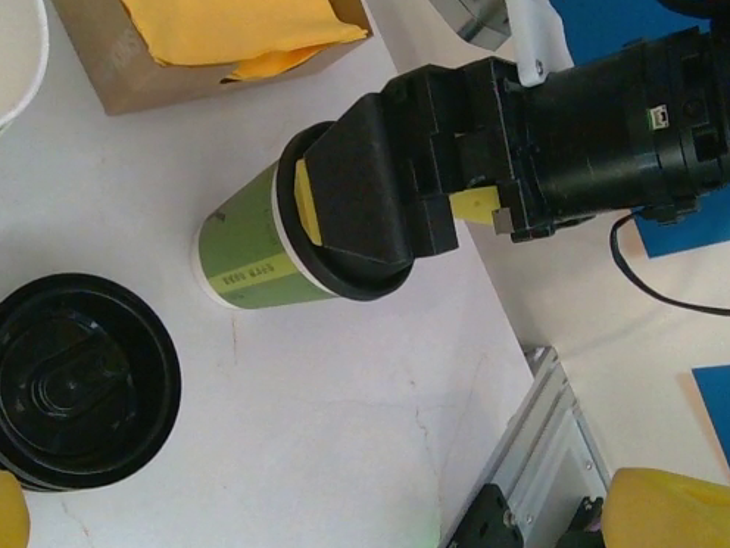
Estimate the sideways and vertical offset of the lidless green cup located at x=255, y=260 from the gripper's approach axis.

left: 2.7cm / down: 4.3cm

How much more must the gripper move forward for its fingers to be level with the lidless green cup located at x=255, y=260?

19.8cm

